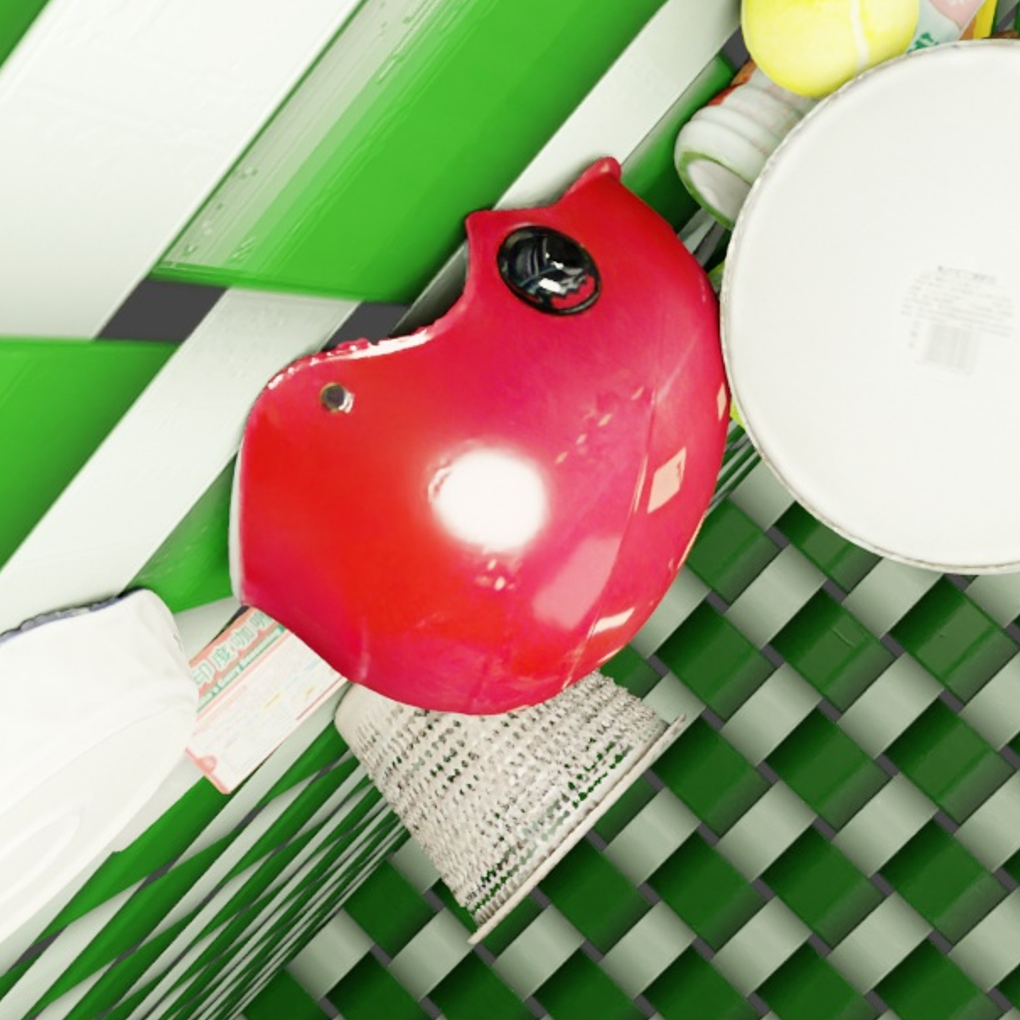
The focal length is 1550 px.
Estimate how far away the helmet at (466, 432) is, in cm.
61.1
